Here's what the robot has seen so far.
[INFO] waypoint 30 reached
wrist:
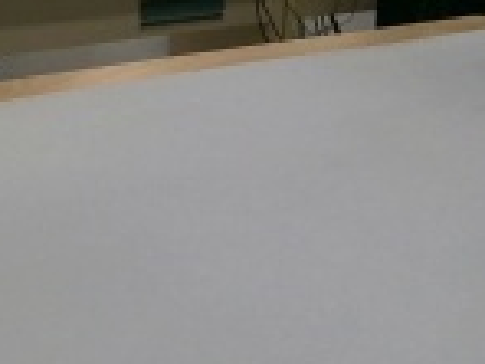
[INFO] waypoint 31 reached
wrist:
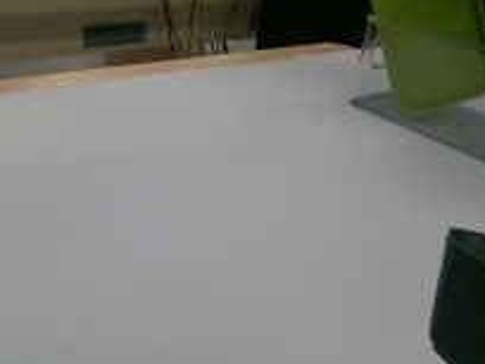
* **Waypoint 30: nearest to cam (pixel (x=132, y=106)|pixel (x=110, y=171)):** pixel (x=110, y=171)
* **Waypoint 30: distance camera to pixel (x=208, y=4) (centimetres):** 167.2
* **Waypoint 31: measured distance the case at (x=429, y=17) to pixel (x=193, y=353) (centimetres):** 36.7
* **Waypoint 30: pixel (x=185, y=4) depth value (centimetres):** 164.3
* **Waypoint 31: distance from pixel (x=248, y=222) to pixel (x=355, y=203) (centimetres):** 7.3
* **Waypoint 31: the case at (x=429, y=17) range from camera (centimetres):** 45.9
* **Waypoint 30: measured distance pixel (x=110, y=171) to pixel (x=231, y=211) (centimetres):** 7.0
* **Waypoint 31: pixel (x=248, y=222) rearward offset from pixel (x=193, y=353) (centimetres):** 9.1
